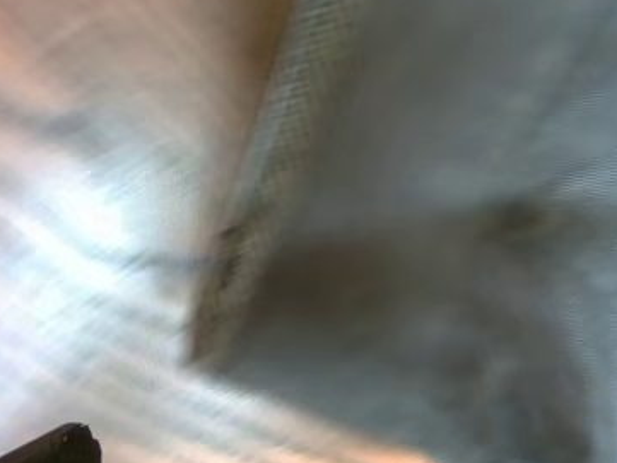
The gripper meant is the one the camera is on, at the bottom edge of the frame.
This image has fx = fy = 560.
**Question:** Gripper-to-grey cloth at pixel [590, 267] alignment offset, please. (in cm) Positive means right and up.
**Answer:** (4.7, 2.1)

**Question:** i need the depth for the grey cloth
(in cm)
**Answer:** 11.3

